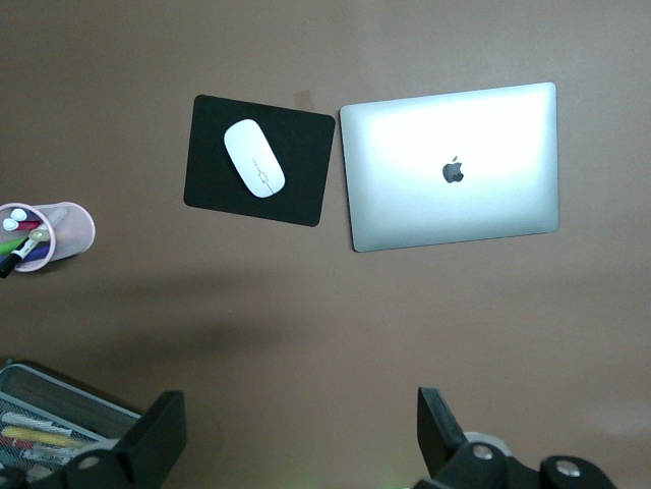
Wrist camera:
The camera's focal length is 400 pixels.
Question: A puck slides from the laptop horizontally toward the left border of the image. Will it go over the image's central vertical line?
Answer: yes

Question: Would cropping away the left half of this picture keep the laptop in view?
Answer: yes

